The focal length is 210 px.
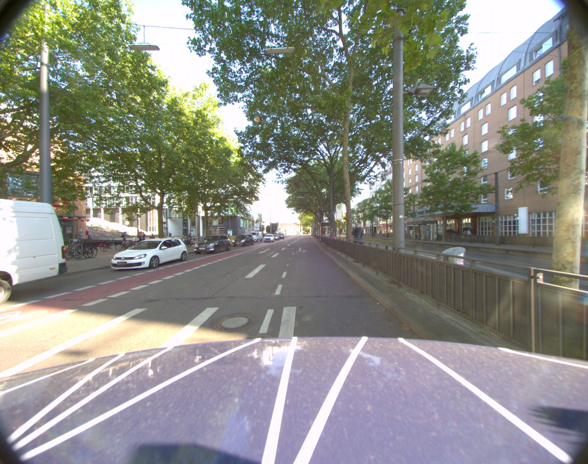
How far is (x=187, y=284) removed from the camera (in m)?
7.16

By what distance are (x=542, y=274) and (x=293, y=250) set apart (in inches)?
597

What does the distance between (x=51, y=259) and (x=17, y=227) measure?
1.11m

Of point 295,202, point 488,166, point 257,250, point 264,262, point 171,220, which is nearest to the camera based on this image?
point 264,262

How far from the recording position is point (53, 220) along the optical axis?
20.1ft

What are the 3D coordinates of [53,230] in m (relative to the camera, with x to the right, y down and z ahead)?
(-7.05, -0.10, 6.03)

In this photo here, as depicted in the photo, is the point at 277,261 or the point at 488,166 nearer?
the point at 277,261

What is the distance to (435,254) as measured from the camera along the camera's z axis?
1454cm

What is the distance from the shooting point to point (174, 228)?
68322mm

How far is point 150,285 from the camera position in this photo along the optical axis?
7.15 metres

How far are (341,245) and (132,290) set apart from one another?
371 inches

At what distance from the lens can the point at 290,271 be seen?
346 inches

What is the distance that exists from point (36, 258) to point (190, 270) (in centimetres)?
477

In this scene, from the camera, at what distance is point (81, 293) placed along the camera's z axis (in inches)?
250

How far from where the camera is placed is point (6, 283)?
5.27 m

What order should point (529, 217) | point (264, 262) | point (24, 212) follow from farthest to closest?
point (529, 217) → point (264, 262) → point (24, 212)

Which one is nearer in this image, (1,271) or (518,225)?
(1,271)

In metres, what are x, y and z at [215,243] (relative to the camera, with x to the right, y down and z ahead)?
(-6.76, 0.82, 17.46)

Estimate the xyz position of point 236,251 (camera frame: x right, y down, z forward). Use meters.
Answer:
(-5.64, 1.67, 20.01)

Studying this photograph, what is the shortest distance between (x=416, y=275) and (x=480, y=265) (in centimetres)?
872

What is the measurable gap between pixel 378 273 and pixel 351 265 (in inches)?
121

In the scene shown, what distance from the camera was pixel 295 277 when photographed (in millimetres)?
7635

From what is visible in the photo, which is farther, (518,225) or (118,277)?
(518,225)
